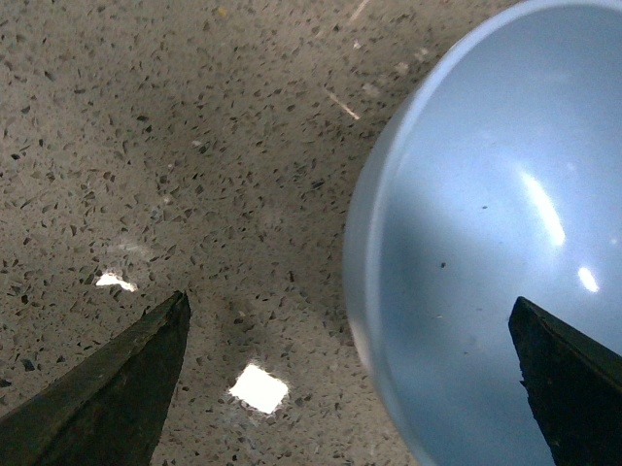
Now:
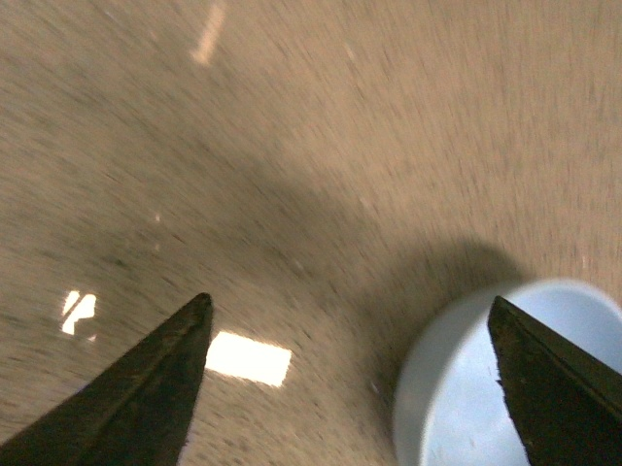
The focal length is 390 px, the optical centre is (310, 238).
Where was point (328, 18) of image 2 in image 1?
out of view
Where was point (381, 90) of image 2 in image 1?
out of view
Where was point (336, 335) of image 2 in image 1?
out of view
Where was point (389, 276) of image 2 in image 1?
out of view
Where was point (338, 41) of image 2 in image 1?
out of view
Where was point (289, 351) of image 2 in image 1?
out of view
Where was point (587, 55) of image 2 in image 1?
out of view
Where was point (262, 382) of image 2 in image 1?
out of view
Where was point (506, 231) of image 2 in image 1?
out of view
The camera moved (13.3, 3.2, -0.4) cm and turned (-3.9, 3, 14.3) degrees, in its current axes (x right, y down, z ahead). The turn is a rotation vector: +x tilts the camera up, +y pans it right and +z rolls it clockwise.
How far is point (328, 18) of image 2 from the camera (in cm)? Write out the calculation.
In image 1: out of view, so can't triangulate
Depth by eye ≈ 19.0 cm
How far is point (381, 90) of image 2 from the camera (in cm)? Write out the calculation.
In image 1: out of view, so can't triangulate
Depth by eye ≈ 20.0 cm
